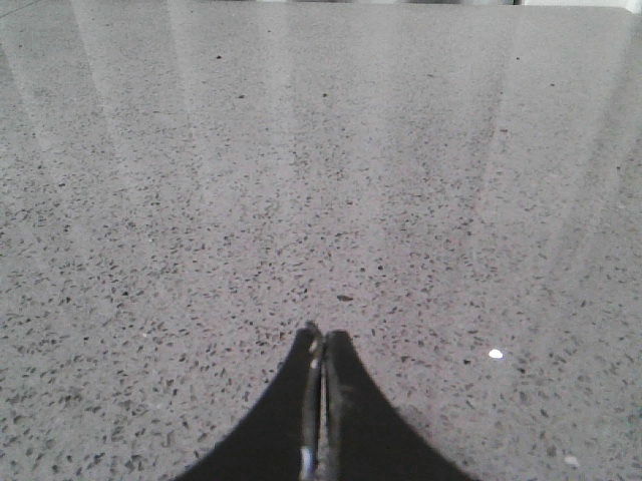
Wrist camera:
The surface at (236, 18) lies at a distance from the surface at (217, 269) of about 411 millimeters.
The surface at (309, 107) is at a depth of 339 millimeters.
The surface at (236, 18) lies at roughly 530 millimeters from the camera.
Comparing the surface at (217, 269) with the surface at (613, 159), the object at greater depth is the surface at (613, 159).
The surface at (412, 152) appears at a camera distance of 286 millimeters.
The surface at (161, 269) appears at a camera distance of 203 millimeters.
